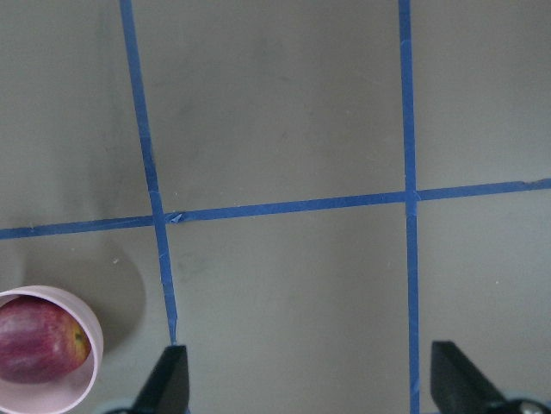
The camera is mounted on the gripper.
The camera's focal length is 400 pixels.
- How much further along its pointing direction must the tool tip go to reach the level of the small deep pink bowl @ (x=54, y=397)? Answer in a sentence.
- The forward distance from the fingertips along the gripper's axis to the small deep pink bowl @ (x=54, y=397) is 18.3 centimetres.
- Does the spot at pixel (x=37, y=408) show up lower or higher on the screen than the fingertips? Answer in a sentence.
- The spot at pixel (x=37, y=408) is lower in the picture.
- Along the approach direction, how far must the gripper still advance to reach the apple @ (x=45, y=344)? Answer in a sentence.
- The along-axis distance from the fingertips to the apple @ (x=45, y=344) works out to 15.5 centimetres.
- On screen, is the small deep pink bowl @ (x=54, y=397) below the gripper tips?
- Yep.
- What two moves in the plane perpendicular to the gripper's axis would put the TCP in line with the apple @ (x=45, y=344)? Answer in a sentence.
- Aligning the claw with the apple @ (x=45, y=344) in the tool frame takes 20.2 centimetres left and 7.0 centimetres down.
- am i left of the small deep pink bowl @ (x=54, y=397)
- Nope
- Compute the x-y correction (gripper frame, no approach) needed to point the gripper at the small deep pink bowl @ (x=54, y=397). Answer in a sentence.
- To center the small deep pink bowl @ (x=54, y=397) on the tool axis, the gripper moves 21.4 centimetres left and 13.2 centimetres down.
